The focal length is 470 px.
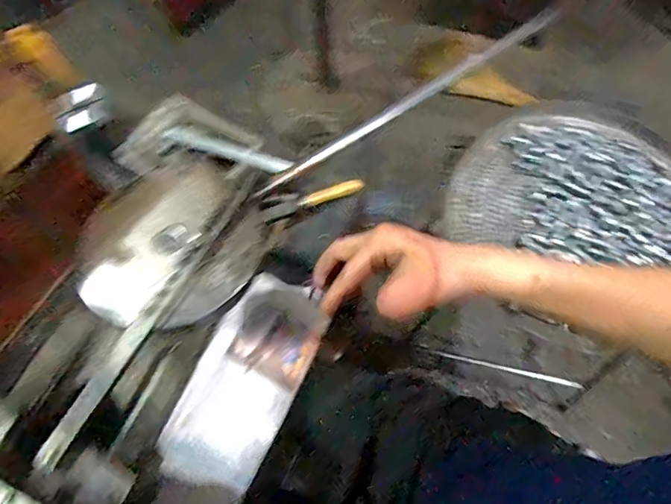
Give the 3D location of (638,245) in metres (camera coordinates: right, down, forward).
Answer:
(0.424, -0.009, 0.663)

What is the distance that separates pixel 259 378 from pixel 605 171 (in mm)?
591

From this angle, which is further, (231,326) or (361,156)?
(361,156)

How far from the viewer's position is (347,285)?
1.214 ft

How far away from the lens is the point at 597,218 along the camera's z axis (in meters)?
0.695

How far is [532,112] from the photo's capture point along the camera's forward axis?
0.780 m

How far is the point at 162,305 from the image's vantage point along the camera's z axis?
0.471 metres

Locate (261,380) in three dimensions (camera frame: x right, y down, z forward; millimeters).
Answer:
(-89, 155, 570)

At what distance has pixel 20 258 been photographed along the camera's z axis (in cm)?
55.2

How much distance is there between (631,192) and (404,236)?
531 millimetres

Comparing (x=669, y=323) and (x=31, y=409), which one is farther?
(x=31, y=409)

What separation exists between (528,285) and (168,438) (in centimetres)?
39.5

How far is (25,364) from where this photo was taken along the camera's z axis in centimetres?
50.4

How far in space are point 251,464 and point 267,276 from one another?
22.5 centimetres

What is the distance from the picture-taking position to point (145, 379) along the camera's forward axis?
0.464 meters

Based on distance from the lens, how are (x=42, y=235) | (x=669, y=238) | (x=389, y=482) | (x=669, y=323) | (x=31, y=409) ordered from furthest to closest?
(x=669, y=238)
(x=42, y=235)
(x=389, y=482)
(x=31, y=409)
(x=669, y=323)

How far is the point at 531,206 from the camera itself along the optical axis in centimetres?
72.1

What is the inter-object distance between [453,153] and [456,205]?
9.1 centimetres

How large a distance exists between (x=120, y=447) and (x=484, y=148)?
63.9cm

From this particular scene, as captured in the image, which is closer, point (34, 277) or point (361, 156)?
point (34, 277)

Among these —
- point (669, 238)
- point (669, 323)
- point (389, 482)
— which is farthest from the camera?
point (669, 238)

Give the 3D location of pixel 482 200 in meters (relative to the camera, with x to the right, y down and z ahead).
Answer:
(0.226, -0.080, 0.732)

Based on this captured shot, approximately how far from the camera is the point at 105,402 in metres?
0.438
